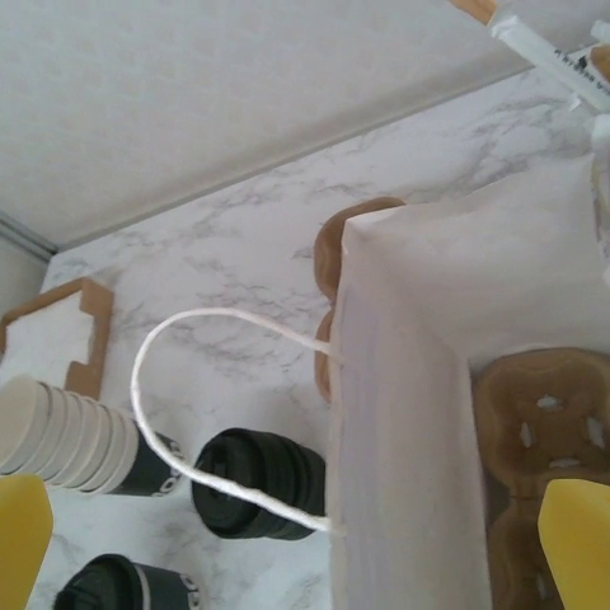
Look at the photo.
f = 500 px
Centring the coffee near column 125, row 590 horizontally in the photo means moving it to the right.
Left/right direction to push the coffee near column 125, row 590 to the carrier near column 557, row 432: right.
The way the coffee near column 125, row 590 must go, vertically in the frame, to land at the carrier near column 557, row 432 is up.
